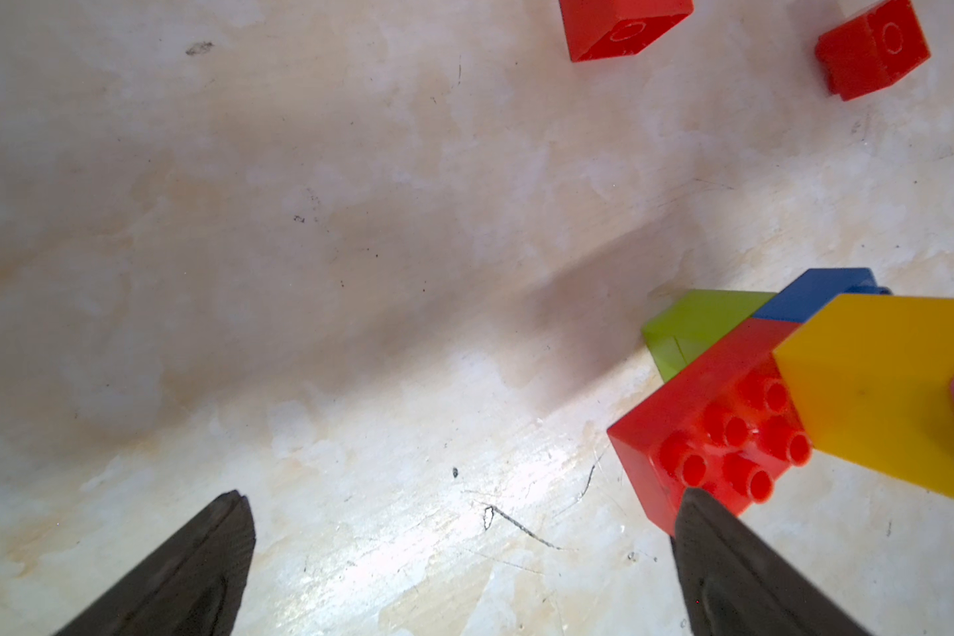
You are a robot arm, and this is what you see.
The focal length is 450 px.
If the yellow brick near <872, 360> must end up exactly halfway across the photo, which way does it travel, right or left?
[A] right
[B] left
B
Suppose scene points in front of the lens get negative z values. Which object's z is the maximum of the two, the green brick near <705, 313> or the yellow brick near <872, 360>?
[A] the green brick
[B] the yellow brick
B
